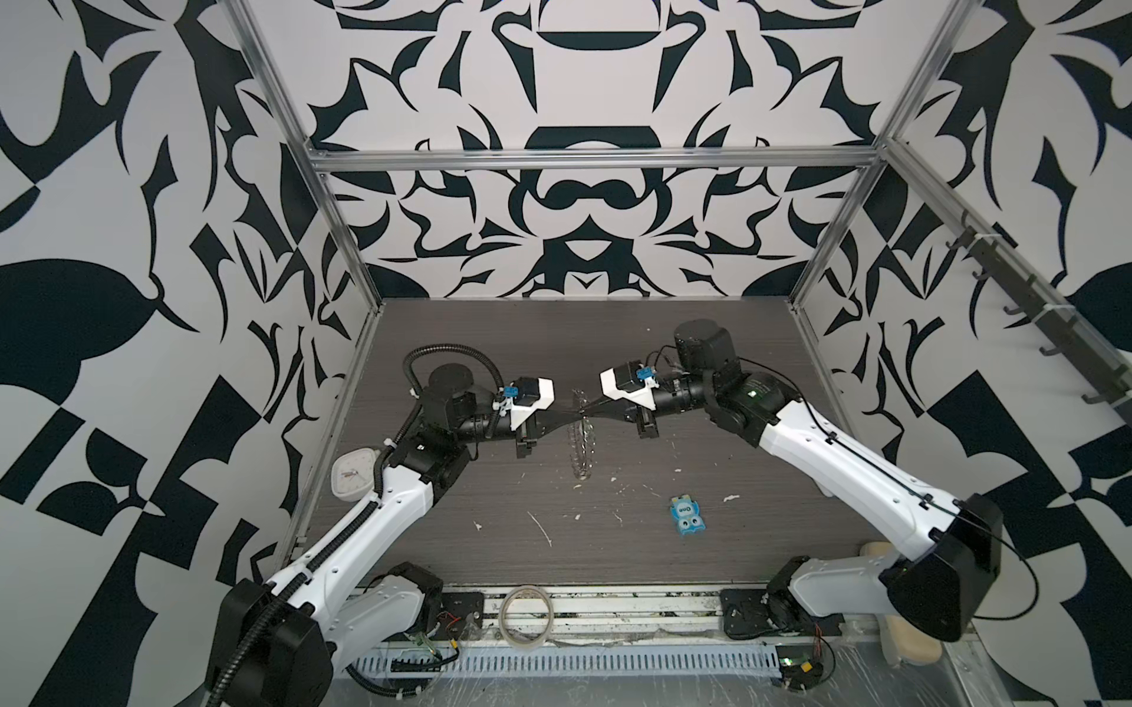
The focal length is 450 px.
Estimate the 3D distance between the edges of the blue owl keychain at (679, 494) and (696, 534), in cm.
7.5
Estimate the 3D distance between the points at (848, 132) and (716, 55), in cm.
34.4
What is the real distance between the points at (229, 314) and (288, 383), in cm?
20.9
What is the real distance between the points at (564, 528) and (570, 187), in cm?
73.3
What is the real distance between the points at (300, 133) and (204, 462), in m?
0.64
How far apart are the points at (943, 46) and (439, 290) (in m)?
1.18
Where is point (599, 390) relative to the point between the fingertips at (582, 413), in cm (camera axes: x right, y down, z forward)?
1.8, -4.3, -9.4
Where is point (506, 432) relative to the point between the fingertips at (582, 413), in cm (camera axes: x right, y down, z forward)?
-10.9, 2.2, -2.8
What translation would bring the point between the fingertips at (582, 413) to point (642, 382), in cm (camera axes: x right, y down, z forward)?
7.1, -5.4, -10.2
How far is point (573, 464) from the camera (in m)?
0.93
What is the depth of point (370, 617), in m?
0.54
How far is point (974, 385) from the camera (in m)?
0.74
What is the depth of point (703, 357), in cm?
56.9
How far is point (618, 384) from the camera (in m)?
0.55
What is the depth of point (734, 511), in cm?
87.3
